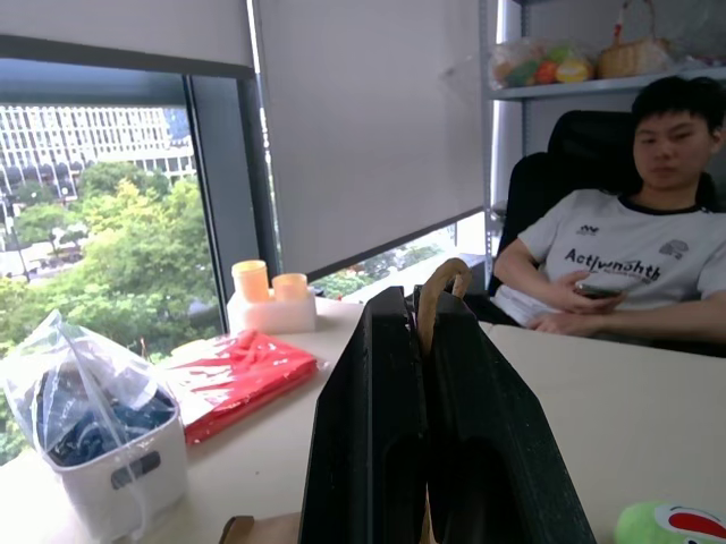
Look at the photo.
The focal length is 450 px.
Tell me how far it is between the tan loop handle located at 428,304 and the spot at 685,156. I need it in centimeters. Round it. 102
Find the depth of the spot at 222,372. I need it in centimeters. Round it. 58
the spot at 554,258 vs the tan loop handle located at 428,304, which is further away spot at 554,258
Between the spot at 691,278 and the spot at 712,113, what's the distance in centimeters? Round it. 32
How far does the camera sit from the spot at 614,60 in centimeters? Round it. 125
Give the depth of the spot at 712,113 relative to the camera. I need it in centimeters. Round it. 84
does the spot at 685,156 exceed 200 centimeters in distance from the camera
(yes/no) no
